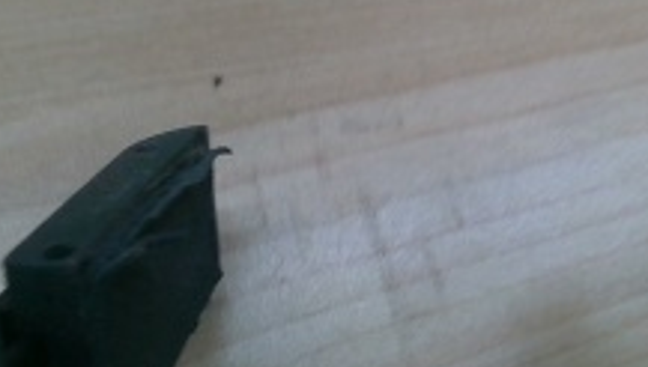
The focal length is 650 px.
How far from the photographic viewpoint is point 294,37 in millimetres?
136

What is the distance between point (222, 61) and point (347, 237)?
0.145 ft

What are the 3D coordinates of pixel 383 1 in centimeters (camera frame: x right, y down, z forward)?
(1.4, -4.1, 14.2)

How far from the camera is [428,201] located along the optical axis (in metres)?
0.126

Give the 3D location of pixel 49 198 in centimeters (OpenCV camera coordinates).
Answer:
(-4.8, 0.2, 12.0)

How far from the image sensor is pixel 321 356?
0.114 metres

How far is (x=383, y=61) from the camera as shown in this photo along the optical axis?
0.136 meters

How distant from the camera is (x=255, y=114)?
129 mm

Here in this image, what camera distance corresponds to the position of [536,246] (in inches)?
4.89

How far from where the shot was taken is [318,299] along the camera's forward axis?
0.118 m

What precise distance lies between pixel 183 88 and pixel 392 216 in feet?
0.158

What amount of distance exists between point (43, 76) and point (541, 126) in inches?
3.94

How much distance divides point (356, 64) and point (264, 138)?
26 mm

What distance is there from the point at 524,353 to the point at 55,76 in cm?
10.2

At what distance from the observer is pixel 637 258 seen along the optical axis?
12.5 centimetres

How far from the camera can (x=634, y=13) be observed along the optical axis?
14.7 centimetres

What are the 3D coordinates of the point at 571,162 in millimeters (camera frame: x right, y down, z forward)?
(52, -4, 131)

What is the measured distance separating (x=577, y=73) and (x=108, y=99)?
0.099 metres
